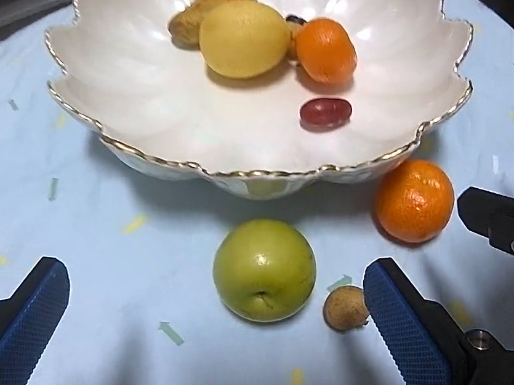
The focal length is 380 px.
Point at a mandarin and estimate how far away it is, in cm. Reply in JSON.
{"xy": [325, 50], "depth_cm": 22.8}
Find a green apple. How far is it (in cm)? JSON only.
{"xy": [263, 269], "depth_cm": 15.1}
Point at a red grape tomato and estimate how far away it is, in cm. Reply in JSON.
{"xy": [325, 114], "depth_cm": 22.3}
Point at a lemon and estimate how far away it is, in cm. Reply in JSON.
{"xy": [243, 39], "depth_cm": 23.4}
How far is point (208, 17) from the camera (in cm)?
24.3
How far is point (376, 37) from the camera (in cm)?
27.5
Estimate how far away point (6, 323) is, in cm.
7.2
